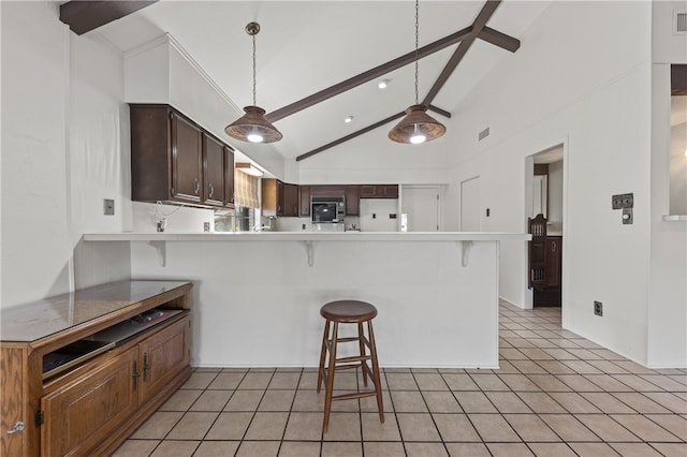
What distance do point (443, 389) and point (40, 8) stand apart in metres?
3.31

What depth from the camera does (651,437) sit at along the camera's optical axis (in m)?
1.48

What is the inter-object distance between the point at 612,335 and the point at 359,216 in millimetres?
4602

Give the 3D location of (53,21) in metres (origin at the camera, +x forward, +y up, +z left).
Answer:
(1.62, 1.18, 1.66)

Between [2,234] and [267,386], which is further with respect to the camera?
[267,386]

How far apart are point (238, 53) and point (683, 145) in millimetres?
3942

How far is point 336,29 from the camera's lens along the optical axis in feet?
8.23

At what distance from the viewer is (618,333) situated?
2414 mm

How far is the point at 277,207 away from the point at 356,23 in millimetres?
3495

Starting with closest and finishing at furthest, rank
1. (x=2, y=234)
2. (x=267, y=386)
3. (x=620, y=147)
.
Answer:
(x=2, y=234) < (x=267, y=386) < (x=620, y=147)

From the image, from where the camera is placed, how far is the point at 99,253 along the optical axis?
1.95 meters

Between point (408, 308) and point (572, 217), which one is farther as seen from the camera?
point (572, 217)

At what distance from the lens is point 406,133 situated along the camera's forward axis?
2238mm

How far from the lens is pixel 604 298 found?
101 inches

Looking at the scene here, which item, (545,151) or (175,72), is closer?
(175,72)

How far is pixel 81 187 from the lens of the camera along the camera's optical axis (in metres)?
1.80

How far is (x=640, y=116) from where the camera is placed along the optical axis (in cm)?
224

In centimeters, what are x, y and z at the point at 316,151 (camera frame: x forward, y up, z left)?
(621, 169, 60)

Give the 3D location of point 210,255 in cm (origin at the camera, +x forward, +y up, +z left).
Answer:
(222, -21, 104)

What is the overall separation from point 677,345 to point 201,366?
3703 millimetres

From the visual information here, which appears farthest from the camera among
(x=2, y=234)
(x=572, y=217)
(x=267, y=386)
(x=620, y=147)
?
(x=572, y=217)

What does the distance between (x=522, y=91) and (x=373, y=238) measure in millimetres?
3313

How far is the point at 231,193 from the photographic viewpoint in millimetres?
3174
